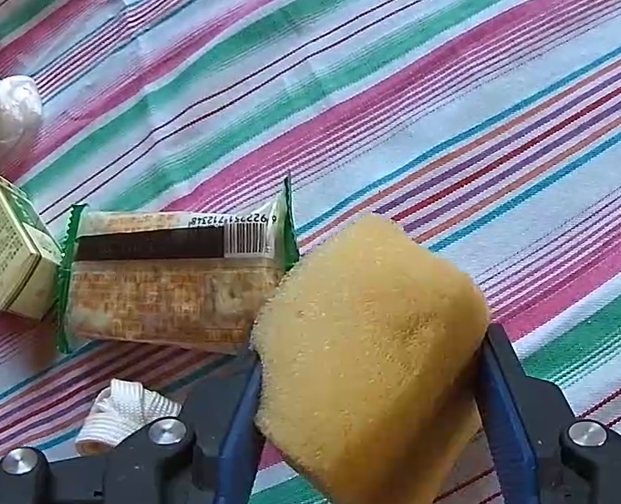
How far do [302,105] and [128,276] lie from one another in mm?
95

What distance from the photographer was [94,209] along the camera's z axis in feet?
0.718

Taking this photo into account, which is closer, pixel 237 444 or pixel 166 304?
pixel 237 444

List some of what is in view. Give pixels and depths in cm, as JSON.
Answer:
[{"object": "sponge", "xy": [371, 368], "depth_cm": 10.2}]

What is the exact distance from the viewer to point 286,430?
0.317 feet

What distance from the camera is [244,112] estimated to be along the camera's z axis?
0.207m

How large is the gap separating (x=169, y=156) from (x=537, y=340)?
0.162 meters

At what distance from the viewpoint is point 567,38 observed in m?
0.171

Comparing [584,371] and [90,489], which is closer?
[90,489]

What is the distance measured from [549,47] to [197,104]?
5.97 inches

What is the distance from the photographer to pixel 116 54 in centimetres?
24.8

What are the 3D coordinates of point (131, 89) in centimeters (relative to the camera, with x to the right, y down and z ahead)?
(-9.1, -7.8, 23.5)

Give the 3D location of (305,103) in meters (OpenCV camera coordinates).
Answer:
(-0.002, -0.059, 0.199)

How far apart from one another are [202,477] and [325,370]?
3.6 cm

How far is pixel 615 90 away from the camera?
0.158 meters

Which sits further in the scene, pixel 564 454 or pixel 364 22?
pixel 364 22

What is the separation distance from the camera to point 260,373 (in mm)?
107

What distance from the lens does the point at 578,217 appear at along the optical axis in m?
0.150
